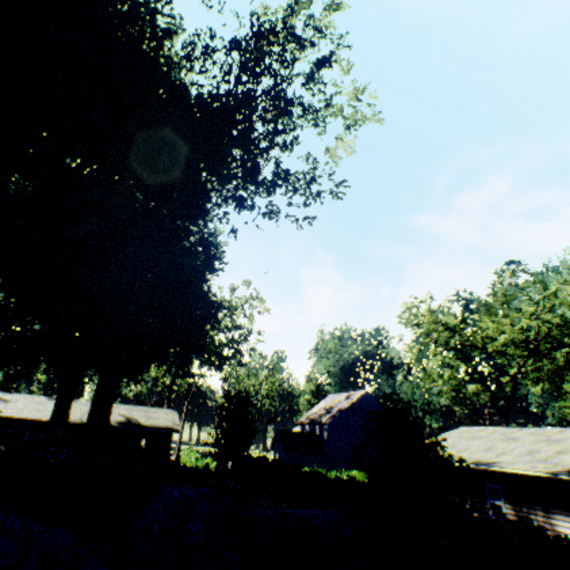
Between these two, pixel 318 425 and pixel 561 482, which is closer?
pixel 561 482

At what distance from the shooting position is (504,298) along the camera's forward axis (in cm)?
4221

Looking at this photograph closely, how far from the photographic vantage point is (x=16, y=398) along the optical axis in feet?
148

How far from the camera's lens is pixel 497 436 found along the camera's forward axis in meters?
29.2

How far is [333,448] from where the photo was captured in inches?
2178

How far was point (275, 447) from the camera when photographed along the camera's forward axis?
5738 cm

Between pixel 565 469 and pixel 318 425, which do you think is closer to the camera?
pixel 565 469

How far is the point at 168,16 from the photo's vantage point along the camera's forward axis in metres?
20.7

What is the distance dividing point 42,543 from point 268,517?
5190mm

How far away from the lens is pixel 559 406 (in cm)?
7122

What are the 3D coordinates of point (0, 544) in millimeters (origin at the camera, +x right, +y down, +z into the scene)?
(-5144, 4624, 7853)

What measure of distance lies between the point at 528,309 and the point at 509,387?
553 inches

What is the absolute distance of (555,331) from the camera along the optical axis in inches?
1793

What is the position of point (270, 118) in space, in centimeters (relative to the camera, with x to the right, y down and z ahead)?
(-82, -835, 2084)

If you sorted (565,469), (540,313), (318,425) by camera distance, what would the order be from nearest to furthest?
(565,469) < (540,313) < (318,425)

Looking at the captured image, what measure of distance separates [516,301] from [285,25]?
245 feet

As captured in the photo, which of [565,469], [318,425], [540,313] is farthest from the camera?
[318,425]

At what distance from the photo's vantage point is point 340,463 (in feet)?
181

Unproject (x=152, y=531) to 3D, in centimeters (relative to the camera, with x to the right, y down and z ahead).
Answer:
(-333, 598, 1104)

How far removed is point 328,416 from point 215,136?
157ft

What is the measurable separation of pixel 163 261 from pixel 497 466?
2403 cm

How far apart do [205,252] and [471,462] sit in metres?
23.0
